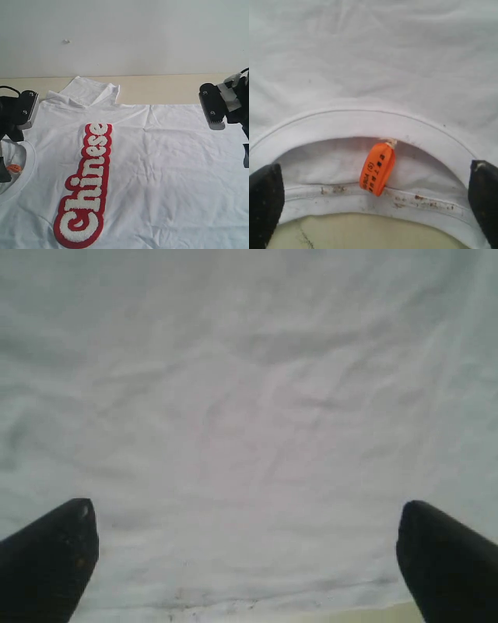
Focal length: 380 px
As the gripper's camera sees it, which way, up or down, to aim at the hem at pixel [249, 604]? down
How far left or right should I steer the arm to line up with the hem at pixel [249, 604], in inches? 0.1 right
